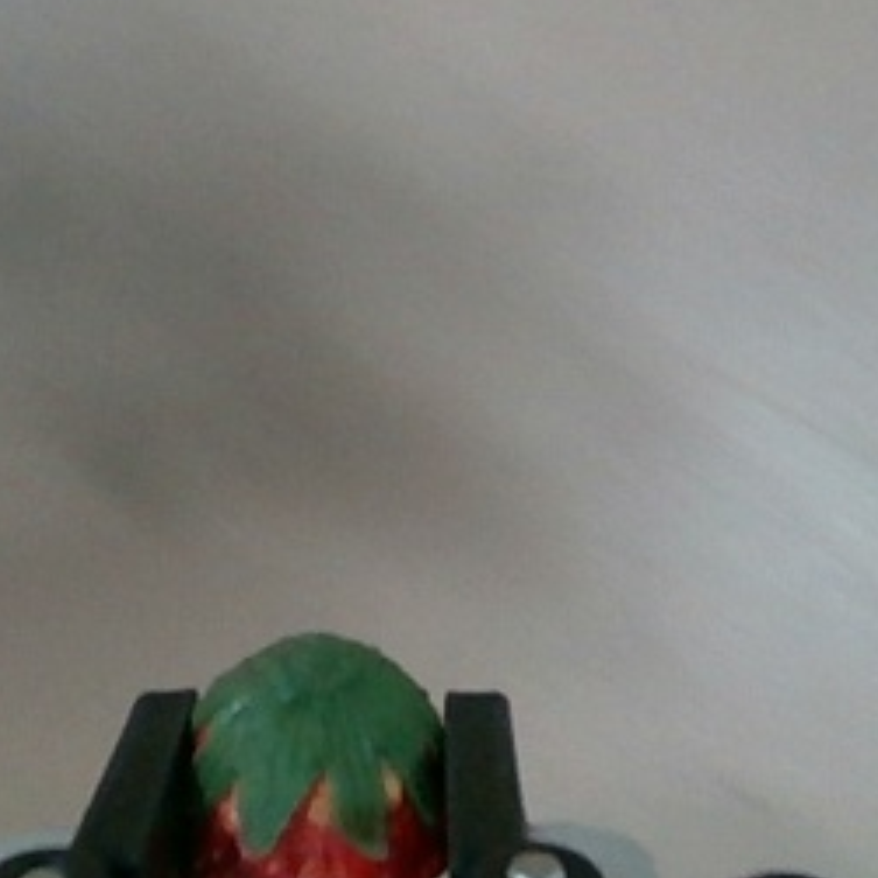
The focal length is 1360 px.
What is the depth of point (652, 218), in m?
0.263
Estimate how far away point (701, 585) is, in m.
0.261
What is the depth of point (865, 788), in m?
0.258
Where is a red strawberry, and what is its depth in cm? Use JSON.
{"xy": [309, 834], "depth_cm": 13.5}
